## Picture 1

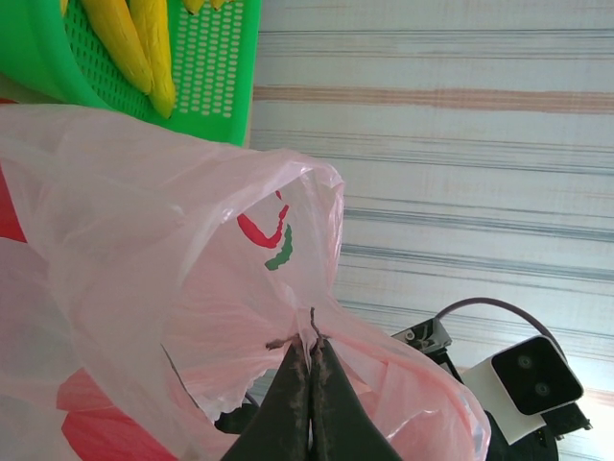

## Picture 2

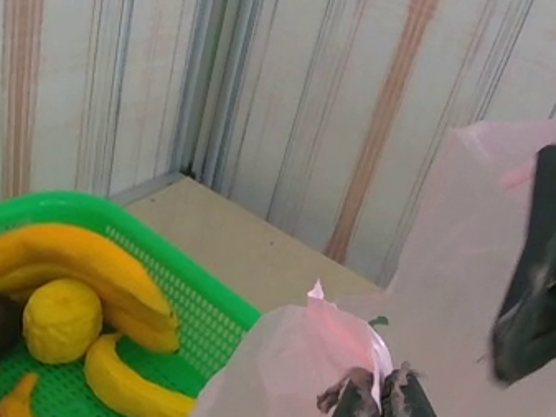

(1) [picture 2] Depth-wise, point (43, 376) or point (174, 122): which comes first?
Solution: It's point (43, 376).
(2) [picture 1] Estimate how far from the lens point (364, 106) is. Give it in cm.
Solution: Approximately 71.7 cm.
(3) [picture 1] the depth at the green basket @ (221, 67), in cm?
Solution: That's 41.6 cm.
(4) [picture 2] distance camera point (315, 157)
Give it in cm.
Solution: Roughly 90.1 cm.
